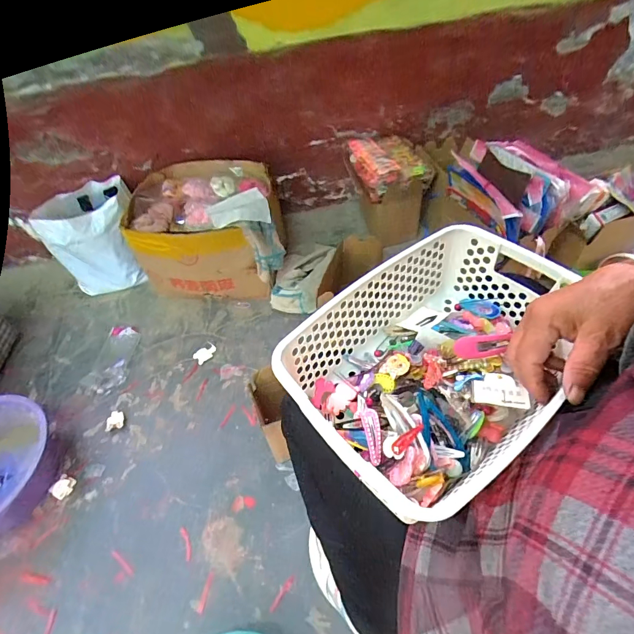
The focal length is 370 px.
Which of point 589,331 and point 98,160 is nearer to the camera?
point 589,331

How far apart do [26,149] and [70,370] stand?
0.658 metres

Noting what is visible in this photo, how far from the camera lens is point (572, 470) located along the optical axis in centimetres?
18.7

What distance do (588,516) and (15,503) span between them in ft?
3.223

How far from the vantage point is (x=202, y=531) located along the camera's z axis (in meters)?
0.705

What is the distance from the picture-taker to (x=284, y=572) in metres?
0.653

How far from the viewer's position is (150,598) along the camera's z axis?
63.9cm

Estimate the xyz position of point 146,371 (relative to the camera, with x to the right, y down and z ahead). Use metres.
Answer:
(-0.452, 0.144, 0.985)

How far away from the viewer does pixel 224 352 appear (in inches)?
39.21

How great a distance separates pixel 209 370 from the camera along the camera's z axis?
959 millimetres

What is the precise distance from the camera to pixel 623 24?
1116 millimetres

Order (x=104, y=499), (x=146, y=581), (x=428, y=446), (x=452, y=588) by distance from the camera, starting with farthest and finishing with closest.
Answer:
(x=104, y=499)
(x=146, y=581)
(x=428, y=446)
(x=452, y=588)

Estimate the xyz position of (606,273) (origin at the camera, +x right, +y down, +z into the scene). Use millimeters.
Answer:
(231, -35, 297)

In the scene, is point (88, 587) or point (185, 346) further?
point (185, 346)

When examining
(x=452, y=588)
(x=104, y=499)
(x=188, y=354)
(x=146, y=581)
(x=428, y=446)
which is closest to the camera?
(x=452, y=588)

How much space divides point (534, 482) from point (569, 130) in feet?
5.246

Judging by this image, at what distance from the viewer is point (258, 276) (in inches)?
39.90

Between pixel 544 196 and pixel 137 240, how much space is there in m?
0.965

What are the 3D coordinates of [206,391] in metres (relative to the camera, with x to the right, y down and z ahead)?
(-0.272, 0.183, 0.912)

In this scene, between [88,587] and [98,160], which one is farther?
[98,160]

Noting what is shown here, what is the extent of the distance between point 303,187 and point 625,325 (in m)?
1.193

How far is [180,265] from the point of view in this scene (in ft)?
3.248

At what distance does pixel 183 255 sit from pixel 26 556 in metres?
0.697
